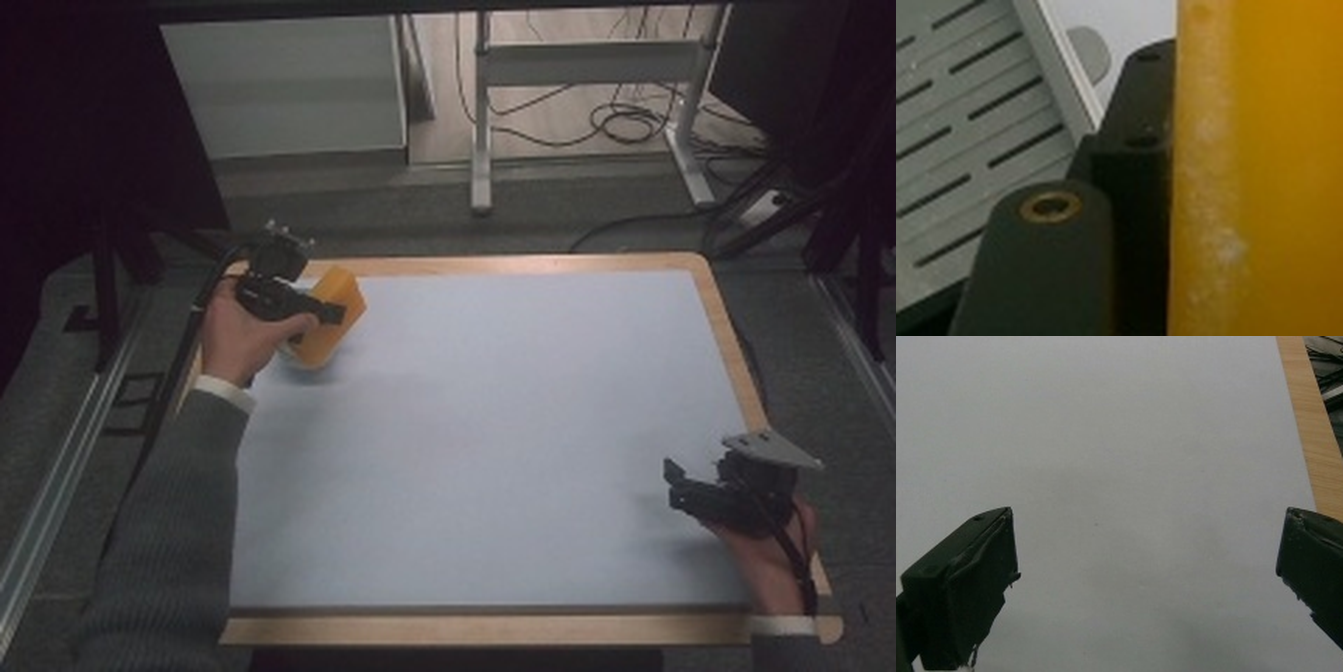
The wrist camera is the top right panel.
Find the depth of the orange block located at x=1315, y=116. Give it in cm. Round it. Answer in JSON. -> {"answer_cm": 8}
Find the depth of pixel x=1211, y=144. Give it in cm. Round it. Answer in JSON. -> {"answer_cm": 8}
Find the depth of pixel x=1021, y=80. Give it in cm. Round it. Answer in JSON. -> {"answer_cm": 22}
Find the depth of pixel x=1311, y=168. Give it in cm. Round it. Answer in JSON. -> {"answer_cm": 7}
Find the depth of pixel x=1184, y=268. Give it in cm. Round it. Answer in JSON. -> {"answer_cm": 8}
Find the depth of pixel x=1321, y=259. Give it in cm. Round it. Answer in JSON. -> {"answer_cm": 7}
